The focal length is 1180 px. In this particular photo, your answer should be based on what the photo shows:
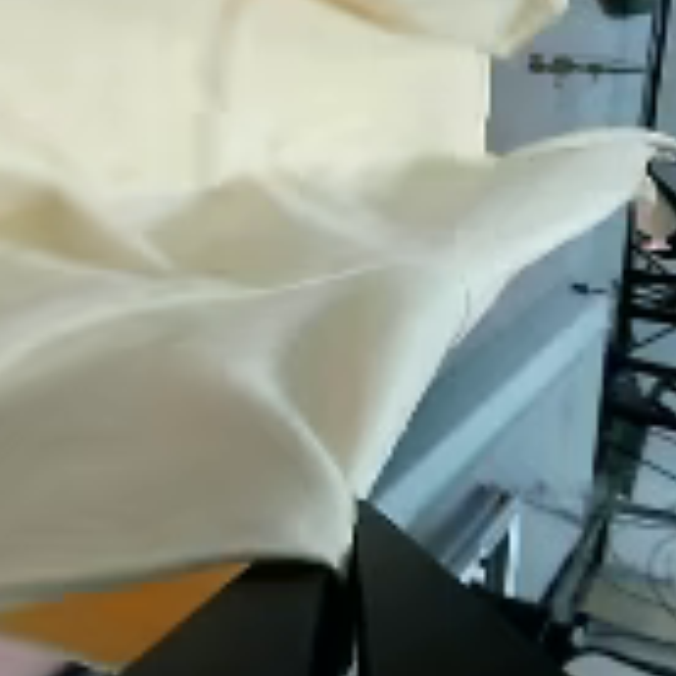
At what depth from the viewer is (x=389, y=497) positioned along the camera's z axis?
2.375ft

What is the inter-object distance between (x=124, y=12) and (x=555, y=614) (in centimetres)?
54.0

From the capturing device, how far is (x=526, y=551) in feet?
3.465

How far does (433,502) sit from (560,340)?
0.296 metres

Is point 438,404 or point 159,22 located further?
point 438,404

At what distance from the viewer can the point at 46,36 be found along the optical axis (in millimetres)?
364

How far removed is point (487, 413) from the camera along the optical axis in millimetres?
880

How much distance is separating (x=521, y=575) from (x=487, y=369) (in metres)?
0.251

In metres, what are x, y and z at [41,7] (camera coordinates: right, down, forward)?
(-0.090, -0.100, 0.359)

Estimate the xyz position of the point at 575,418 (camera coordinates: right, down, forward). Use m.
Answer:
(0.231, 0.079, 1.142)

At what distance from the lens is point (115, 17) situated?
0.387 meters

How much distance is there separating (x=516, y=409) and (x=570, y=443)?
216mm

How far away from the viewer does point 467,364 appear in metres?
0.881

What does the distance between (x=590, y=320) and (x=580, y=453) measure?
15.1 centimetres

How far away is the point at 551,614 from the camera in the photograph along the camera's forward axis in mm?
786

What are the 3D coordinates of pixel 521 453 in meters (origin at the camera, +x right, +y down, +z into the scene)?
(0.155, 0.097, 0.993)

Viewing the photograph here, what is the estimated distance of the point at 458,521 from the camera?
86.3cm

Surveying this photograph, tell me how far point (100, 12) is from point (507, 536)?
2.183 ft

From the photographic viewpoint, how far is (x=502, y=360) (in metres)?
0.926
